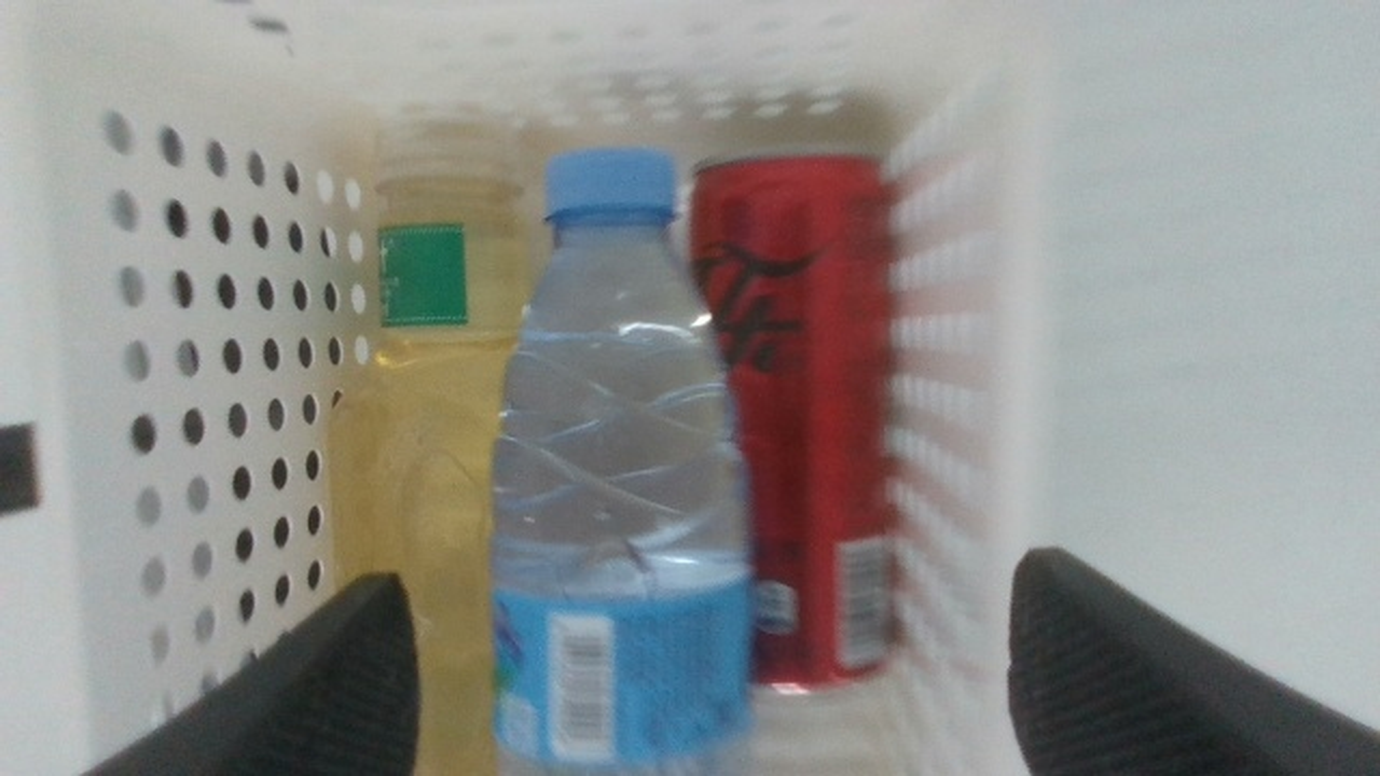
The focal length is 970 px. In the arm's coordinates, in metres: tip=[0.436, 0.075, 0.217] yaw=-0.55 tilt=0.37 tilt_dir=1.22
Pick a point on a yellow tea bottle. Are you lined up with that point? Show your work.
Yellow tea bottle: at (443, 432)
Spot straight below the gripper: (745, 522)
Offset right in the picture ≈ -0.085 m
Offset up in the picture ≈ 0.020 m
Picture right, in the arm's axes = (cos(yaw), sin(yaw)) = (cos(-0.55), sin(-0.55)) = (0.853, -0.523)
Picture up, in the arm's axes = (-sin(yaw), cos(yaw)) = (0.523, 0.853)
Move = offset right * picture right + offset up * picture up = -0.085 * (0.853, -0.523) + 0.020 * (0.523, 0.853) = (-0.062, 0.062) m
Goal = tip + move = (0.436, 0.075) + (-0.062, 0.062) = (0.374, 0.137) m
Distance to move = sqrt((-0.062)^2 + 0.062^2) = 0.088 m
Lined up (within 0.02 m)? 0.088 >= 0.02, so no
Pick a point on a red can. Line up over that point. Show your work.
Red can: at (796, 410)
Spot straight below the gripper: (745, 522)
Offset right in the picture ≈ 0.014 m
Offset up in the picture ≈ 0.024 m
Picture right, in the arm's axes = (cos(yaw), sin(yaw)) = (cos(-0.55), sin(-0.55)) = (0.853, -0.523)
Picture up, in the arm's axes = (-sin(yaw), cos(yaw)) = (0.523, 0.853)
Move = offset right * picture right + offset up * picture up = 0.014 * (0.853, -0.523) + 0.024 * (0.523, 0.853) = (0.024, 0.013) m
Goal = tip + move = (0.436, 0.075) + (0.024, 0.013) = (0.460, 0.088) m
Distance to move = sqrt(0.024^2 + 0.013^2) = 0.027 m
Lined up already (within 0.02 m)? 0.027 >= 0.02, so no
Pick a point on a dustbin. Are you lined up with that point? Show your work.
Dustbin: at (216, 389)
Spot straight below the gripper: (745, 522)
Offset right in the picture ≈ -0.126 m
Offset up in the picture ≈ 0.034 m
Picture right, in the arm's axes = (cos(yaw), sin(yaw)) = (cos(-0.55), sin(-0.55)) = (0.853, -0.523)
Picture up, in the arm's axes = (-sin(yaw), cos(yaw)) = (0.523, 0.853)
Move = offset right * picture right + offset up * picture up = -0.126 * (0.853, -0.523) + 0.034 * (0.523, 0.853) = (-0.090, 0.095) m
Goal = tip + move = (0.436, 0.075) + (-0.090, 0.095) = (0.346, 0.170) m
Distance to move = sqrt((-0.090)^2 + 0.095^2) = 0.131 m
Lined up (within 0.02 m)? 0.131 >= 0.02, so no
